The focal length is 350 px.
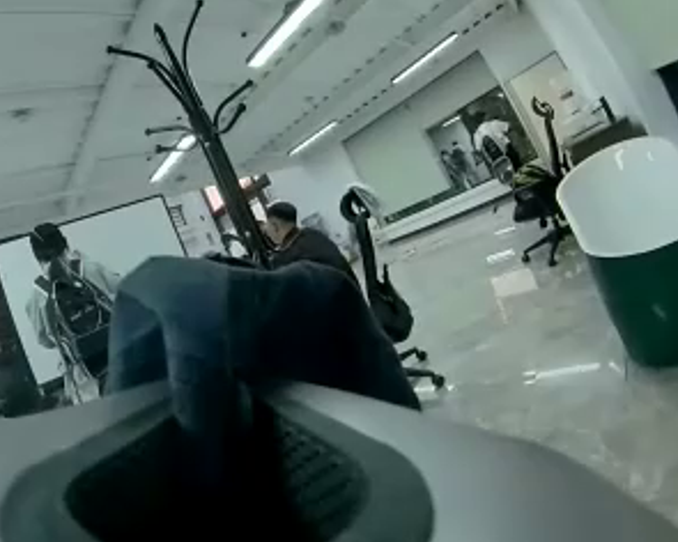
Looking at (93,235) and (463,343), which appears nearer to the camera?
(93,235)

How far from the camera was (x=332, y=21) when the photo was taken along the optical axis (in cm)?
278.6

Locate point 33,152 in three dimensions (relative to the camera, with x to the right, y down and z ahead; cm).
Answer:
(-314.6, -117.3, 254.0)

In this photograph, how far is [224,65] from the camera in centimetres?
306.8

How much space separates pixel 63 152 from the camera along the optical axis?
2899 millimetres

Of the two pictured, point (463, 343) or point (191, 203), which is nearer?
point (463, 343)

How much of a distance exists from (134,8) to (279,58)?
2010mm

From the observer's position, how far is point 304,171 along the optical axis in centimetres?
536.2

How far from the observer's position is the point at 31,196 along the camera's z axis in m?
3.33

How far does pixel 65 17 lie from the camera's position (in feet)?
4.50

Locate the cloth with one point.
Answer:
(242, 318)

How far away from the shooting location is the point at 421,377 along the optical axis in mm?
2196

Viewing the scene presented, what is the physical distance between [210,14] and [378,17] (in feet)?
7.30

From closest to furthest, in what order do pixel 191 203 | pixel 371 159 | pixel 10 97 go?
pixel 10 97 → pixel 191 203 → pixel 371 159

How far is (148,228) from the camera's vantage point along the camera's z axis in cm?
211.2

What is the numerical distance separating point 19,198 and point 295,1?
4241mm

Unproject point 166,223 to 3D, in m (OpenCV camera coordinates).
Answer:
(-1.194, -0.310, 2.214)

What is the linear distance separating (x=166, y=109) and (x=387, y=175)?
350.5 cm
